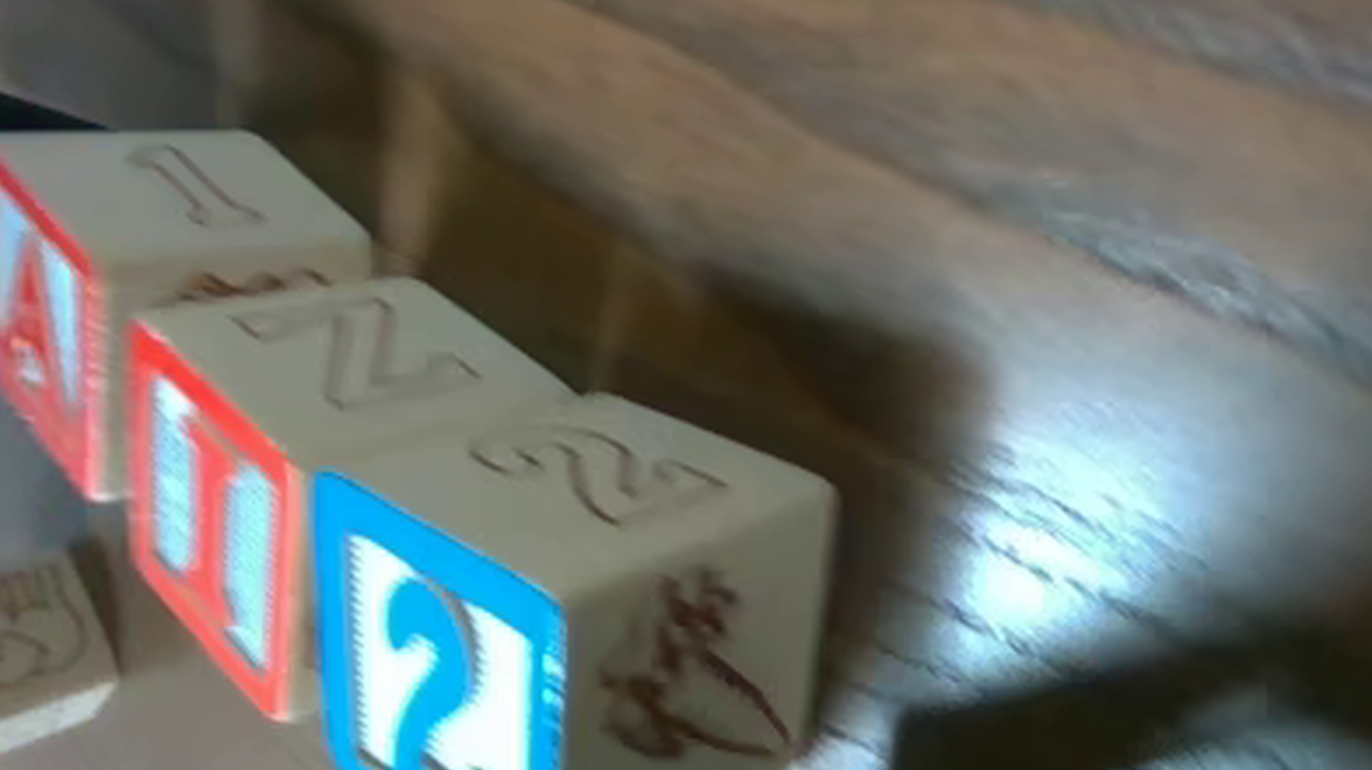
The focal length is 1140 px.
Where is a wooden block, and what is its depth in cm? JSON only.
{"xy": [295, 383], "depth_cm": 10.0}
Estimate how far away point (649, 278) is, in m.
0.104
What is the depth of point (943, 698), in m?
0.093
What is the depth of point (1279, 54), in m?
0.067
